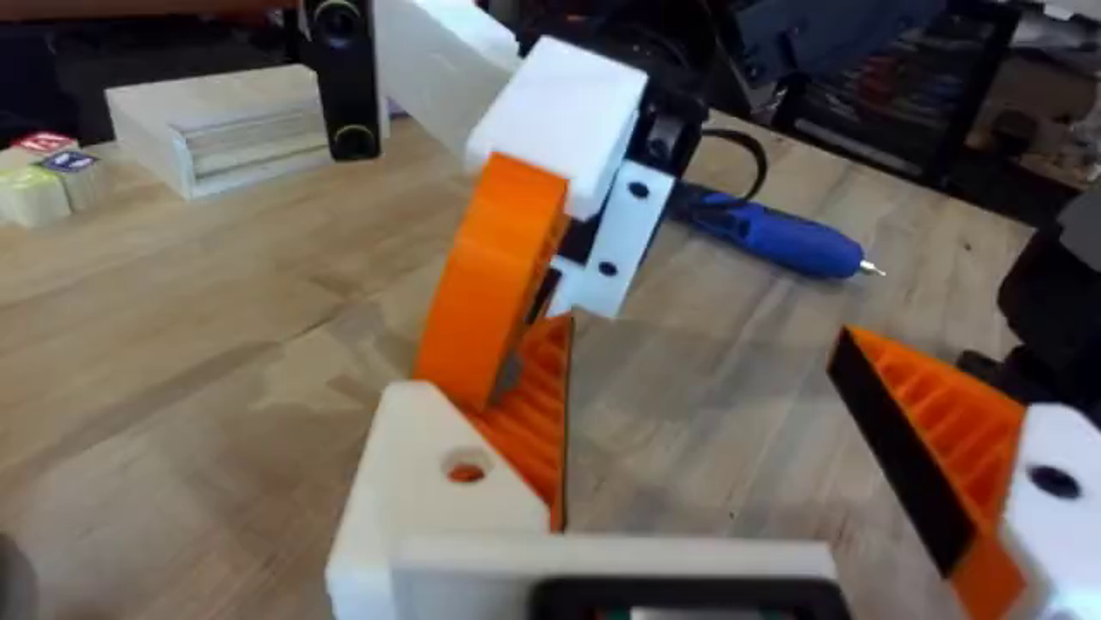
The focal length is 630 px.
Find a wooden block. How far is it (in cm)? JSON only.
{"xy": [31, 188], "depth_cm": 43.5}
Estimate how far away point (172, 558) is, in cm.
27.7
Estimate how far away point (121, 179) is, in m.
0.51
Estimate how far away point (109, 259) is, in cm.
43.0
